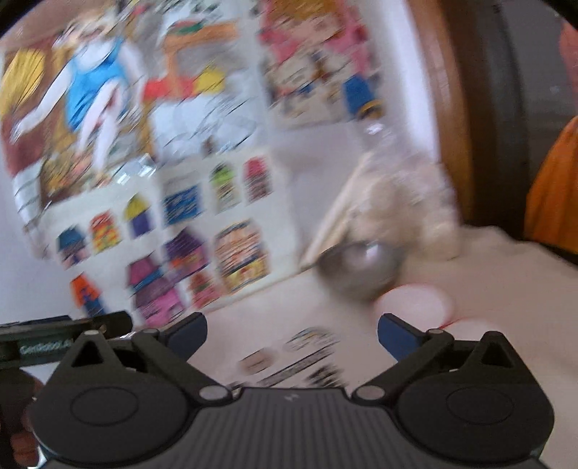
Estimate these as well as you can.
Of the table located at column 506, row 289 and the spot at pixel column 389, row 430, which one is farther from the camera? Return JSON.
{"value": "table located at column 506, row 289"}
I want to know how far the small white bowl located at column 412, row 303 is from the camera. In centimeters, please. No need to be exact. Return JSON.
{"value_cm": 28}
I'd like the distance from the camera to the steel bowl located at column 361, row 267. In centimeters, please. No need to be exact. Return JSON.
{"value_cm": 38}
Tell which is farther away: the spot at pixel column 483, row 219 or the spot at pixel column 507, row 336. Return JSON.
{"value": "spot at pixel column 483, row 219"}
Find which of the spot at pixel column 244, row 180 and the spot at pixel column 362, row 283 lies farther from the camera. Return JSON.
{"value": "spot at pixel column 244, row 180"}
